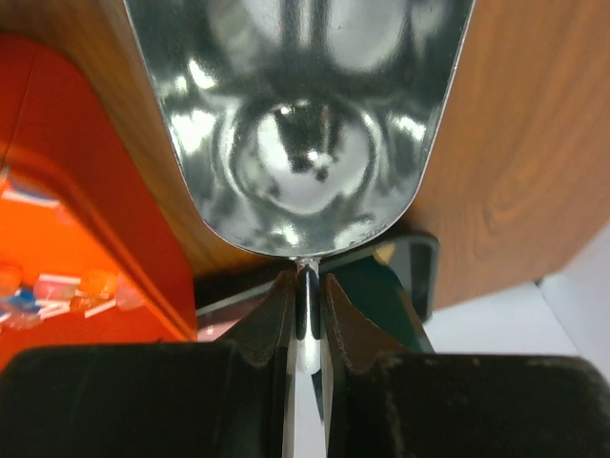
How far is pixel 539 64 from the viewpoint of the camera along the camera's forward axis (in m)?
0.189

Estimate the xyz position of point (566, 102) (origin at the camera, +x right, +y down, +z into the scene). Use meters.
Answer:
(0.150, -0.078, 0.219)

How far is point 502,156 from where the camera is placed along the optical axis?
24.6 cm

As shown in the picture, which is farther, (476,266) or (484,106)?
(476,266)

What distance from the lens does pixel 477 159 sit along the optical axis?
243 millimetres

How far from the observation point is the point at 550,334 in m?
0.524

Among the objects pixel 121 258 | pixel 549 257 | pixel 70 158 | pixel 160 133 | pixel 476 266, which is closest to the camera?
pixel 70 158

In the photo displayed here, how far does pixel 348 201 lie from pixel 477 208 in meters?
0.219

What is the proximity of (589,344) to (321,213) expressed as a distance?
0.531 meters

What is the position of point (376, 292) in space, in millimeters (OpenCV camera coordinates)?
(42, 38, 248)

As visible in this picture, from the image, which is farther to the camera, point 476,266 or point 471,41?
point 476,266

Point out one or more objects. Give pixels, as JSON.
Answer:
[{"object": "empty metal scoop", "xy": [300, 125]}]

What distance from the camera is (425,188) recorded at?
0.831 ft

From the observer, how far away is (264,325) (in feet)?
0.299

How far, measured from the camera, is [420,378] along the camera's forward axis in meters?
0.033

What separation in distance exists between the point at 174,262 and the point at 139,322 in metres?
0.070

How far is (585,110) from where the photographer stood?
22.9cm
